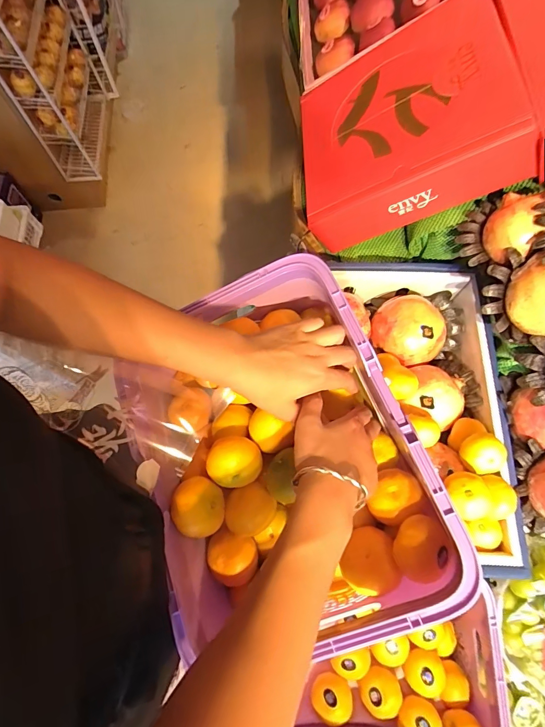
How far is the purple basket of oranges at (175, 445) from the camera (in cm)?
38.8
